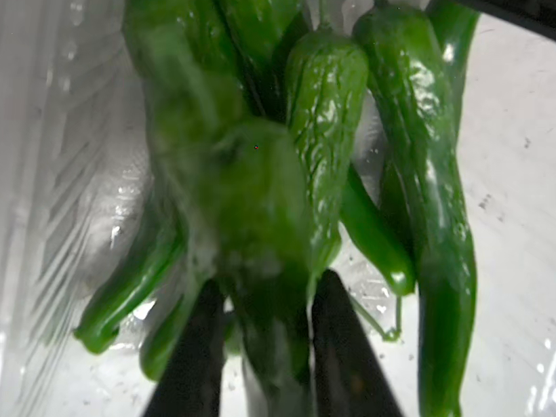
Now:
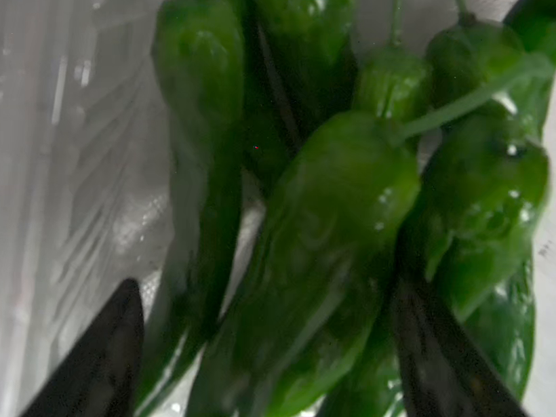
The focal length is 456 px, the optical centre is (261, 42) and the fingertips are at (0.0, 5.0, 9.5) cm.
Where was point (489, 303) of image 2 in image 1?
[436, 236]
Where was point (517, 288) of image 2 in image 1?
[455, 220]
